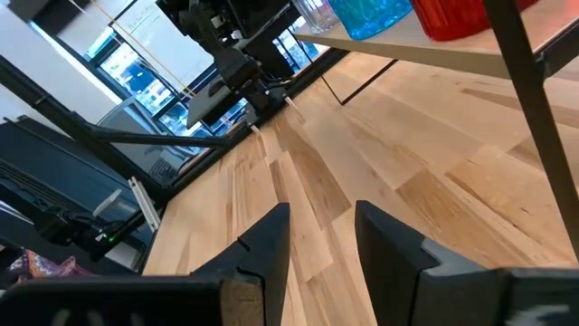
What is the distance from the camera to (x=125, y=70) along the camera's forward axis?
130.57 inches

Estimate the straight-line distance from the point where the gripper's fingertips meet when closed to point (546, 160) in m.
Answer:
0.095

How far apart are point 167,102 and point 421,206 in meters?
3.677

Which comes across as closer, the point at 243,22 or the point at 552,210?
the point at 552,210

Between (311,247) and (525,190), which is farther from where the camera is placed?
(311,247)

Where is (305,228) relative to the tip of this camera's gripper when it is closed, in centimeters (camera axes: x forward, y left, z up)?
(23.8, -0.1, -5.8)

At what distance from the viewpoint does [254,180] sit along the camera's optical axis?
1.732 ft

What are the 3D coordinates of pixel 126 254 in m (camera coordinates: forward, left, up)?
(3.074, 1.785, -0.960)

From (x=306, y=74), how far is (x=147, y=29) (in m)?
3.018

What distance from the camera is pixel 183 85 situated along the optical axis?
3339 millimetres

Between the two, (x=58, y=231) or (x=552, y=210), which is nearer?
(x=552, y=210)

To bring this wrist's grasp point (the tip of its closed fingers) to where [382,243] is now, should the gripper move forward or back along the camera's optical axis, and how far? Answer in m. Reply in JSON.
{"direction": "back", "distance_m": 0.031}

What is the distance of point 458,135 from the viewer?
0.975 ft

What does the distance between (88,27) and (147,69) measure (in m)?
0.709

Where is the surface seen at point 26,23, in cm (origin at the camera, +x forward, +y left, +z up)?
(299.7, 276.4, 143.4)

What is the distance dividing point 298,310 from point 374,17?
252 millimetres

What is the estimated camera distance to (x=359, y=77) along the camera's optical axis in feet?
1.826

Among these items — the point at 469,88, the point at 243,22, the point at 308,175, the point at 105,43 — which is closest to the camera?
the point at 243,22

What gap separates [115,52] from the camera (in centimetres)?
322.8

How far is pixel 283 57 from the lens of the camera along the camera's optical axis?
1080 millimetres

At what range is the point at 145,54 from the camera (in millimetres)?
3154

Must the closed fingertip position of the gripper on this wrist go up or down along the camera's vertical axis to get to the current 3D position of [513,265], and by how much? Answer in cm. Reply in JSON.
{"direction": "down", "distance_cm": 4.7}

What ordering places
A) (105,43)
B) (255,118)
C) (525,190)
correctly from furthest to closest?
(105,43) > (255,118) > (525,190)

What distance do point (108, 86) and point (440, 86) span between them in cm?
386.3

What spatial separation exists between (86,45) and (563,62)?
4.135 meters

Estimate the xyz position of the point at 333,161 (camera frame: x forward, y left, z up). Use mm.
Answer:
(411, -53, 3)

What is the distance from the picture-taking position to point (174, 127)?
11.724 ft
